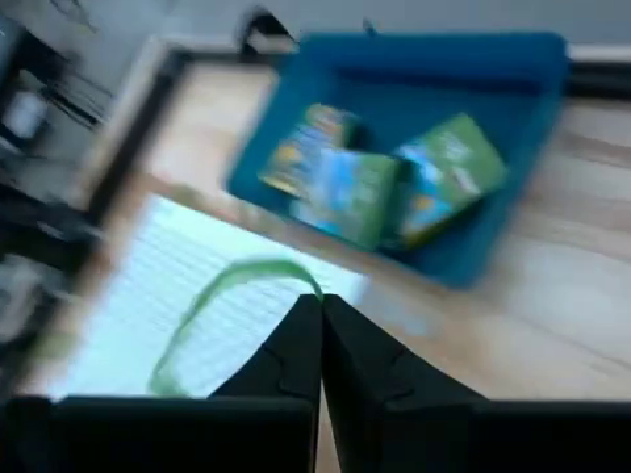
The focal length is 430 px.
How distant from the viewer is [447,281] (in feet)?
1.098

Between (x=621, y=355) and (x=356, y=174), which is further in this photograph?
(x=356, y=174)

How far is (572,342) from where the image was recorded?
0.959 feet

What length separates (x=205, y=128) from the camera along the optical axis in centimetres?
59.7

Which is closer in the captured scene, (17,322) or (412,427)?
(412,427)

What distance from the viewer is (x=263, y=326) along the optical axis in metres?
0.253

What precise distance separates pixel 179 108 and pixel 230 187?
0.948ft

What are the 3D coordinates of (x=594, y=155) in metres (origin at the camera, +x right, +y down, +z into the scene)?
(0.201, -0.059, 0.326)

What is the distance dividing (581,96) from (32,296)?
0.761 metres

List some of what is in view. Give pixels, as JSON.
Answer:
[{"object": "green rubber band", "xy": [268, 268]}]

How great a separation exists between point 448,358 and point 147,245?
0.252 metres

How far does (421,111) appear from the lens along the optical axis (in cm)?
41.4

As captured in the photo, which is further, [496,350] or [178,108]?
[178,108]

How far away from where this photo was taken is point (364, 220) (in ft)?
1.105

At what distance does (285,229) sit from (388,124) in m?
0.148

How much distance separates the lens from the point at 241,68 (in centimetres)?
59.9

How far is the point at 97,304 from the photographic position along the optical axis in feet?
1.919

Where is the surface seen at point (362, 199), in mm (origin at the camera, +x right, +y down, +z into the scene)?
(36, -30, 343)
